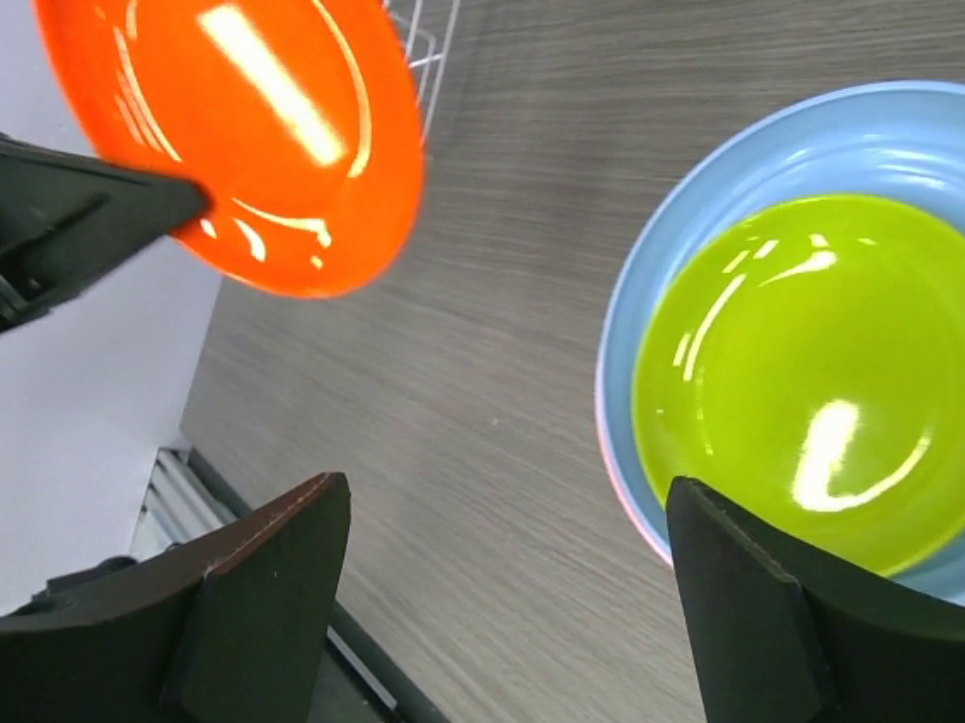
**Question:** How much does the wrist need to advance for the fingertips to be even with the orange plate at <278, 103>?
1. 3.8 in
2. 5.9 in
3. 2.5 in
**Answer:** 2.

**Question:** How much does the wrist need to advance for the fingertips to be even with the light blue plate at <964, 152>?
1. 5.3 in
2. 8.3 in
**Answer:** 1.

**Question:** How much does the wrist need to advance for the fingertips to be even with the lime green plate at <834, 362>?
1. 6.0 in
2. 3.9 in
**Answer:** 2.

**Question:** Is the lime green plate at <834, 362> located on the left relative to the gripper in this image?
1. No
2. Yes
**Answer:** 1.

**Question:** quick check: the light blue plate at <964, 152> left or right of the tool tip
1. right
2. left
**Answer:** 1.

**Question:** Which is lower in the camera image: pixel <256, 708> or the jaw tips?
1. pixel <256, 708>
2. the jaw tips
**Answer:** 1.

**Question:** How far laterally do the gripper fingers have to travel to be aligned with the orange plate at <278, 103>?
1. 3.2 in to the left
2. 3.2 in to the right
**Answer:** 1.

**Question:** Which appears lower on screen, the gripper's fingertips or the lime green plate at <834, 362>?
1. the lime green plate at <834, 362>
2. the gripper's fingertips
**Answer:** 2.

